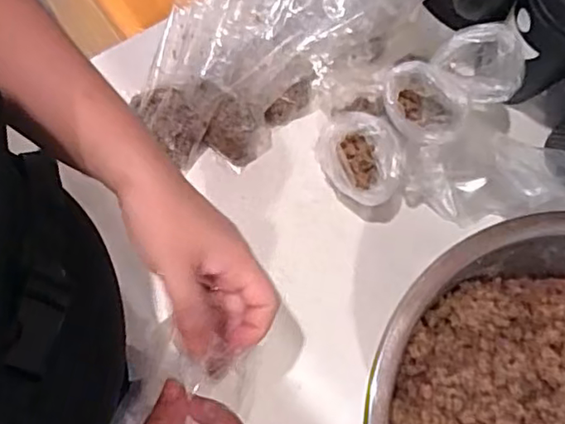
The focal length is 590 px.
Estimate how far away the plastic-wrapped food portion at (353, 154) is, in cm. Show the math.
Opposite edges: (360, 112), (361, 207)
Actual size ≈ 7.6 cm
Size in pixels = √((361 − 360)² + (207 − 112)²) = 95 px
Distance = focal length × actual size ÷ size in pixels = 590 × 7.6 ÷ 95 = 47.2 cm
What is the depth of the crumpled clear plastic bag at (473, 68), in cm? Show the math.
Opposite edges: (457, 31), (517, 91)
Actual size ≈ 6.3 cm
Size in pixels = √((517 − 457)² + (91 − 31)²) = 85 px
Distance = focal length × actual size ÷ size in pixels = 590 × 6.3 ÷ 85 = 43.7 cm
